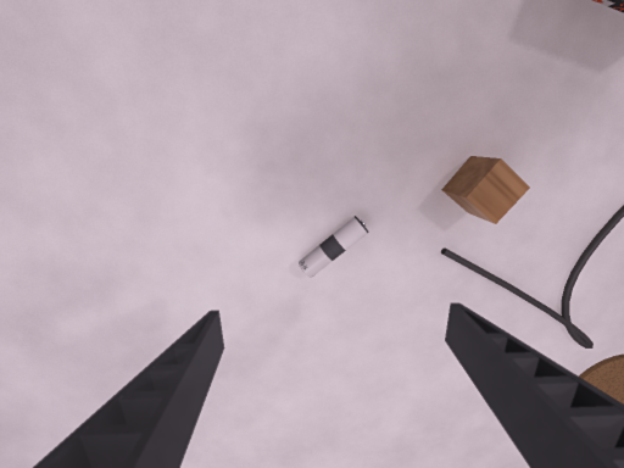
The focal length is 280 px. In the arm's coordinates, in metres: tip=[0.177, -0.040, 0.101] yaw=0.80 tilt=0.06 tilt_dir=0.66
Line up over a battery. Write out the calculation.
Battery: pixel (333, 246)
Going straight down, the gripper lands at: (315, 250)
Error right in the picture: about 0.011 m
Error up in the picture: about 0.003 m
Picture right, in the arm's axes = (cos(yaw), sin(yaw)) = (cos(0.80), sin(0.80)) = (0.697, 0.717)
Picture up, in the arm's axes = (-sin(yaw), cos(yaw)) = (-0.717, 0.697)
Move = error right * picture right + error up * picture up = 0.011 * (0.697, 0.717) + 0.003 * (-0.717, 0.697) = (0.006, 0.010) m
Goal = tip + move = (0.177, -0.040) + (0.006, 0.010) = (0.183, -0.030) m
Length of the move = sqrt(0.006^2 + 0.010^2) = 0.012 m
Lined up already (within 0.02 m)? 0.012 < 0.02, so yes
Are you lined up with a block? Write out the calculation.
Block: pixel (485, 188)
Going straight down, the gripper lands at: (315, 250)
Error right in the picture: about 0.098 m
Error up in the picture: about 0.041 m
Picture right, in the arm's axes = (cos(yaw), sin(yaw)) = (cos(0.80), sin(0.80)) = (0.697, 0.717)
Picture up, in the arm's axes = (-sin(yaw), cos(yaw)) = (-0.717, 0.697)
Move = error right * picture right + error up * picture up = 0.098 * (0.697, 0.717) + 0.041 * (-0.717, 0.697) = (0.039, 0.099) m
Goal = tip + move = (0.177, -0.040) + (0.039, 0.099) = (0.216, 0.059) m
Length of the move = sqrt(0.039^2 + 0.099^2) = 0.106 m
Lined up (within 0.02 m)? 0.106 >= 0.02, so no
